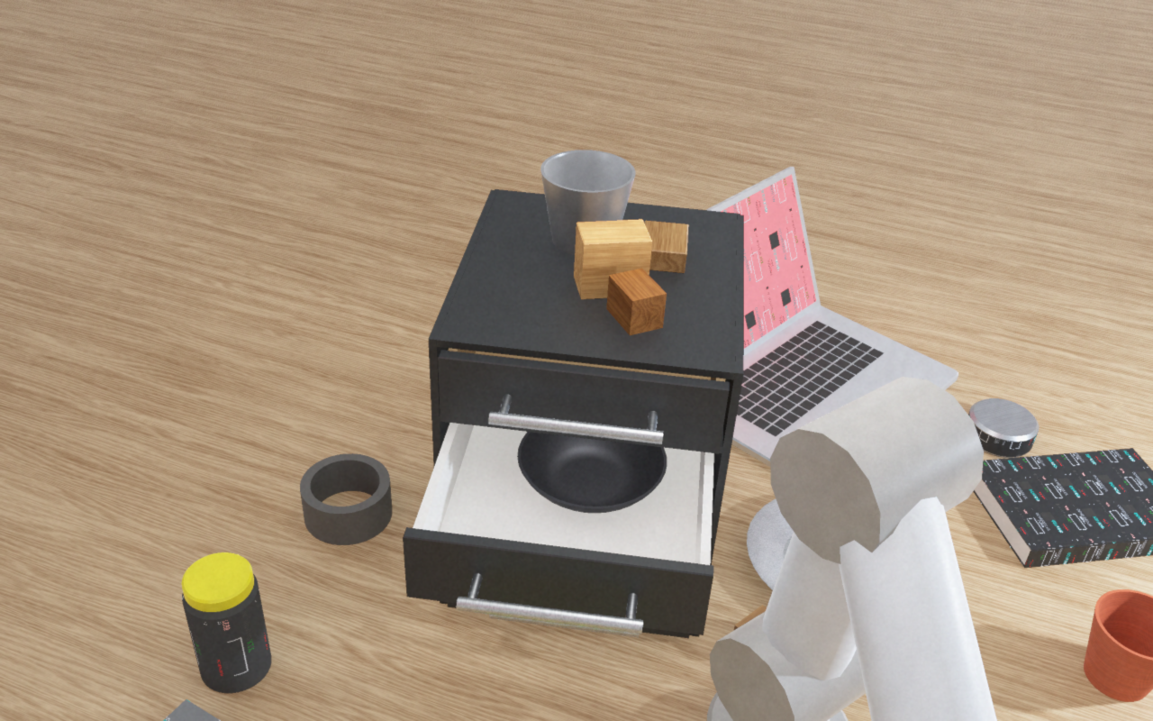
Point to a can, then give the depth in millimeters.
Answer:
(1003, 427), 1352 millimeters

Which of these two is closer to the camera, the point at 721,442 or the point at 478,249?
the point at 721,442

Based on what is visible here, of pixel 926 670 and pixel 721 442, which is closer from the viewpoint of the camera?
pixel 926 670

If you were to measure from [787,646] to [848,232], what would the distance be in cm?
109.2

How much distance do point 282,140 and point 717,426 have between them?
135.4 cm

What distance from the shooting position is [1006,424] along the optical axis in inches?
53.49

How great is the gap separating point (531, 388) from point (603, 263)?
13.4 cm

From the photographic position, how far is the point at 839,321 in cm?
157.5

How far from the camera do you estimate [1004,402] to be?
1.40 m

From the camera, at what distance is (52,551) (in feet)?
3.81

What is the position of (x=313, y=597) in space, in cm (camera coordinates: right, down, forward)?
(-27.5, 24.7, 112.6)

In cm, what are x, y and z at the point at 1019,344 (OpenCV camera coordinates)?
(64.3, -2.3, 156.8)

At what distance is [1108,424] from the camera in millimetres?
1424

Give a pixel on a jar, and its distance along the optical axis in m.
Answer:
[226, 622], 0.963 m

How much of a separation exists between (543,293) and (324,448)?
1.491 feet

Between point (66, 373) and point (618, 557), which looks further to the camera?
point (66, 373)

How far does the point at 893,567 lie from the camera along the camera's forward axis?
0.71m

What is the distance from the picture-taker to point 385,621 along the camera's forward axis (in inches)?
43.48

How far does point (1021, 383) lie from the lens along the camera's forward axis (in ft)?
4.89
